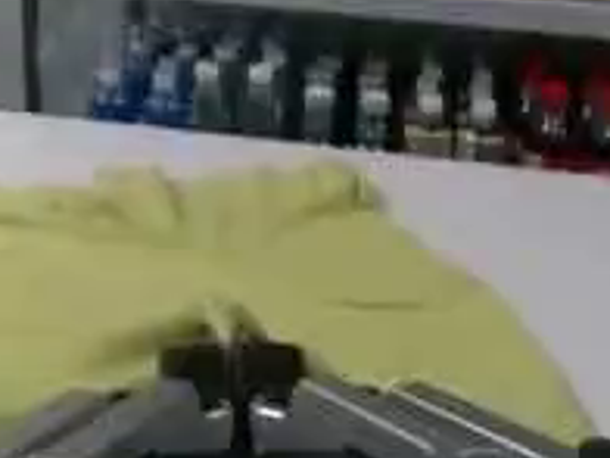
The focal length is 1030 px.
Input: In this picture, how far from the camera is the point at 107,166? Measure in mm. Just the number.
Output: 565
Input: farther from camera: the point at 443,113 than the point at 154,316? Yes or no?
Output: yes
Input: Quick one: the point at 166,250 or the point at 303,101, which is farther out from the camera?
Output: point at 303,101
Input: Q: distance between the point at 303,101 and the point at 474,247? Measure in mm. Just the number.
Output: 941
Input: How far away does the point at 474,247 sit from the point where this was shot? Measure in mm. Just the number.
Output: 517
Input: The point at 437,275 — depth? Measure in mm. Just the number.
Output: 479
